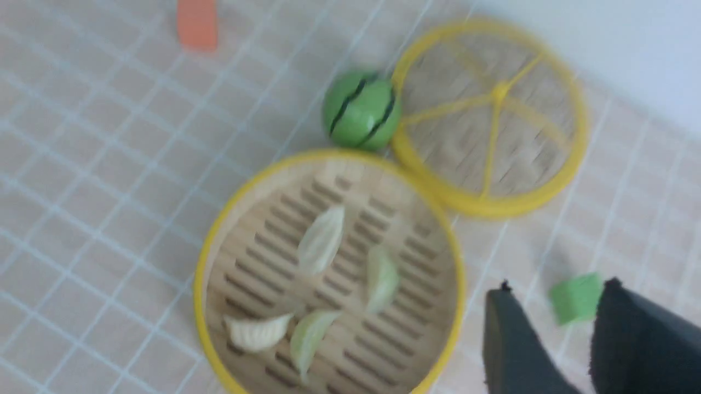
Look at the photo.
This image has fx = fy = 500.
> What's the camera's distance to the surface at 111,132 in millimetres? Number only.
486
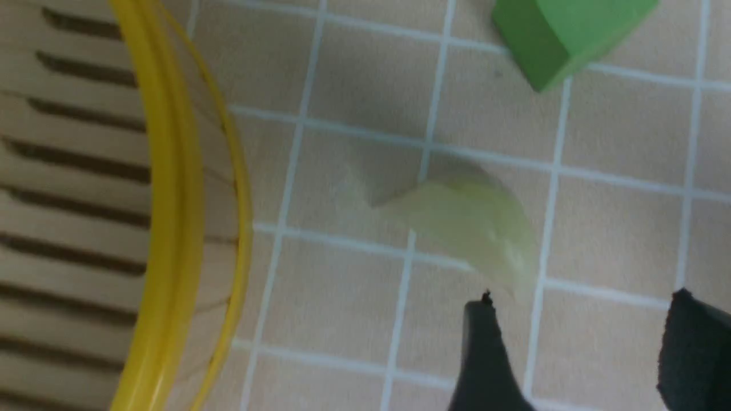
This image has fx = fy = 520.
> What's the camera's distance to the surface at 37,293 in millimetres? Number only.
162
